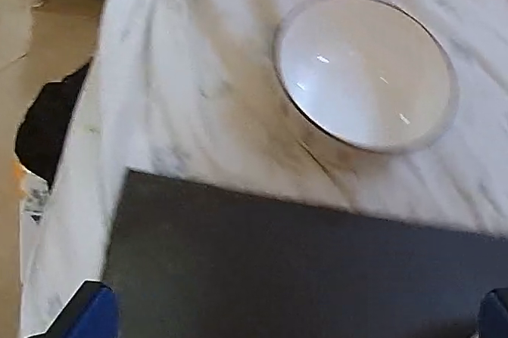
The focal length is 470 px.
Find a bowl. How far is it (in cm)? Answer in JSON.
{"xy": [363, 69], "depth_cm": 31.9}
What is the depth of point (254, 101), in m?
0.302
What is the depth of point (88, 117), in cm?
28.6
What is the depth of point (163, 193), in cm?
26.7
